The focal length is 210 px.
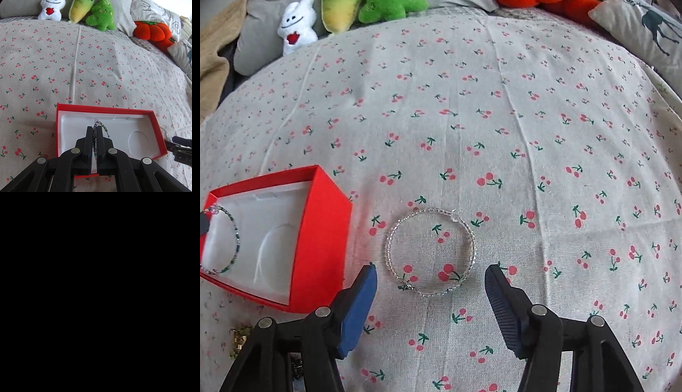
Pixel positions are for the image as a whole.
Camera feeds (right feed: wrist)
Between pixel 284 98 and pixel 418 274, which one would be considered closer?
pixel 418 274

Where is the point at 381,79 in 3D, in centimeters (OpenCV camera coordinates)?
(-7.3, -14.9, 23.4)

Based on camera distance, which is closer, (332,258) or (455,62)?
(332,258)

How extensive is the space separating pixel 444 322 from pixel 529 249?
7.3cm

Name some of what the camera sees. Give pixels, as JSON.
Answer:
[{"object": "clear beaded bracelet", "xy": [431, 252]}]

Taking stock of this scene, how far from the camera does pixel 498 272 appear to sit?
10.1 centimetres

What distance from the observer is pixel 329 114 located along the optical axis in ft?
0.693

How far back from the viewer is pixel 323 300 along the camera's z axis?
108 mm

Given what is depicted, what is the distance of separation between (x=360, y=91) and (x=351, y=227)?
0.175 metres

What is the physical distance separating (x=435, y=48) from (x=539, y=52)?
15.0 centimetres

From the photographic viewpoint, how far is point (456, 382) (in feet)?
0.307

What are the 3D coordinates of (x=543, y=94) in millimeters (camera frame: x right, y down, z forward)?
(122, -123, 212)

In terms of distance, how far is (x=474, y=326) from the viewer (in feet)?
0.366

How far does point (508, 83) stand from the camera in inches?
8.80

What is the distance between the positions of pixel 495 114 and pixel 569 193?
10.5 centimetres

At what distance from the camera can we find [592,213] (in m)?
0.138

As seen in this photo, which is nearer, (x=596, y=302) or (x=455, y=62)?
(x=596, y=302)

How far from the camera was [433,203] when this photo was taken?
158mm
